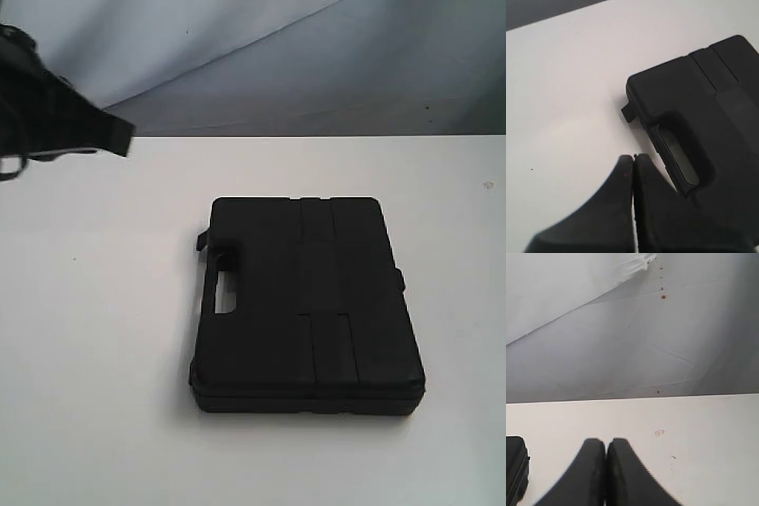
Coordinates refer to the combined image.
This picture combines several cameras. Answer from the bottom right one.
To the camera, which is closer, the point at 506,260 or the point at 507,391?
the point at 506,260

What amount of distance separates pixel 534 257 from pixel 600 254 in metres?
0.149

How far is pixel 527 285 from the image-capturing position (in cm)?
86.1

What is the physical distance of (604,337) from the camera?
3.035 ft

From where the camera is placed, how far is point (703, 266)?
87.7 centimetres

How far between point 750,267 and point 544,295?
470 mm

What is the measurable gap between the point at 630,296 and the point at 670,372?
0.716 feet

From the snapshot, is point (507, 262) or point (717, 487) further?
point (507, 262)

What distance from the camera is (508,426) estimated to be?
64.3 cm

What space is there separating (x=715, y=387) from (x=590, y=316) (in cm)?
36.7

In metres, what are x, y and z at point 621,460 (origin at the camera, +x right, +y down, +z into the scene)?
(-0.003, 0.021, 0.100)

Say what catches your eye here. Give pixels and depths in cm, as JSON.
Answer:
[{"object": "table", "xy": [725, 441], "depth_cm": 57.3}]

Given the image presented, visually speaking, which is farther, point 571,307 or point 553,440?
point 571,307

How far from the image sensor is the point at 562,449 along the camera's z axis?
567 millimetres

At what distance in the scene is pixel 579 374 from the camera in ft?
3.150

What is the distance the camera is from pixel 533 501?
1.522 ft

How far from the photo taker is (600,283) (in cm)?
86.8

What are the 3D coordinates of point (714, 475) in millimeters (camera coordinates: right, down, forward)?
(104, 123, 501)
